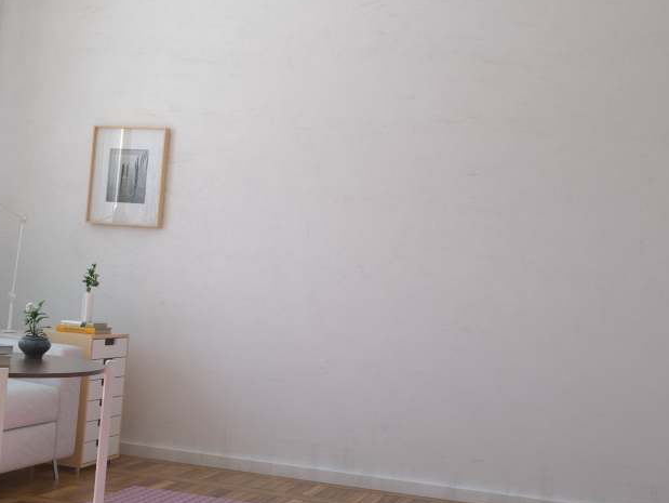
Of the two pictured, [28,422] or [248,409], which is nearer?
[28,422]

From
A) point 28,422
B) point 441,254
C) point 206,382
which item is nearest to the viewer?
point 28,422

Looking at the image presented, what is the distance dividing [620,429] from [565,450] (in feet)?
0.87

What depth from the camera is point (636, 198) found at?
14.3 feet

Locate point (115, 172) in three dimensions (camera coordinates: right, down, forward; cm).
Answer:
(-116, -42, 510)

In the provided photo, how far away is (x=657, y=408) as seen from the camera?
4.27m

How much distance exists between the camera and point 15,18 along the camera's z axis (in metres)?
5.40

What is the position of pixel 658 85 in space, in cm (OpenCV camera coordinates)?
(148, -75, 435)

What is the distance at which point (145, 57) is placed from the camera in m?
5.14

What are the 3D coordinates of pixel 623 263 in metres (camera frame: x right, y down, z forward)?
(1.32, 0.05, 4.35)

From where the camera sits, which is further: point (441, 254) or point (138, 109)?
point (138, 109)

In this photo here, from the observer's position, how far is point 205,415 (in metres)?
4.92

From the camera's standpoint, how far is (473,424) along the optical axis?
4.51 meters

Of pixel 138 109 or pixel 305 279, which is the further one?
pixel 138 109

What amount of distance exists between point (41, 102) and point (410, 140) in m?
2.11

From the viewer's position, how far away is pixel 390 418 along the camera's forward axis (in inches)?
182

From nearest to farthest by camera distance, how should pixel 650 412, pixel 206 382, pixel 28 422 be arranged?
pixel 28 422
pixel 650 412
pixel 206 382

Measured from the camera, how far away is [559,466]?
4383mm

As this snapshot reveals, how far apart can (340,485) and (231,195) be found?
156 cm

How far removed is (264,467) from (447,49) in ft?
7.39

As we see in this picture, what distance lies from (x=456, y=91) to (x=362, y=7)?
657mm

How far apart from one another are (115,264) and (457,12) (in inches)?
86.9

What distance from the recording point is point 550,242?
4453mm
